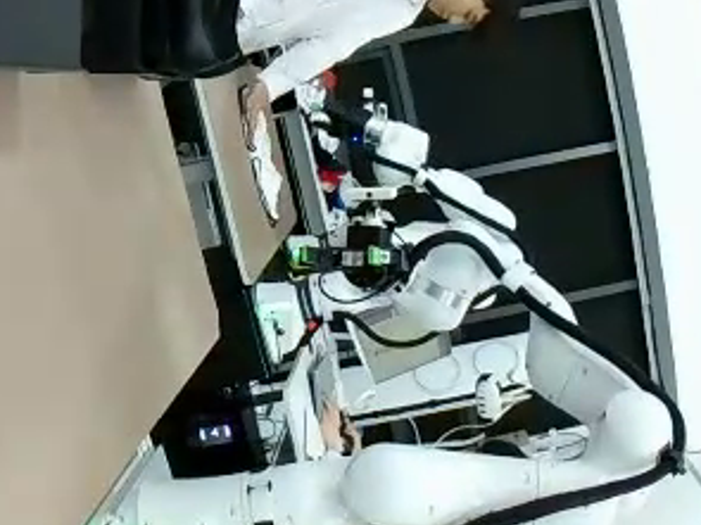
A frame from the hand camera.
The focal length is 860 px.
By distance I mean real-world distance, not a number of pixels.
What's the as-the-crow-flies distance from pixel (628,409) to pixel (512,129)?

367 cm.

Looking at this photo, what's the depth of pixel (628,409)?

103 cm.

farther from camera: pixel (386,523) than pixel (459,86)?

Nope.

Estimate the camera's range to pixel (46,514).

59 cm.

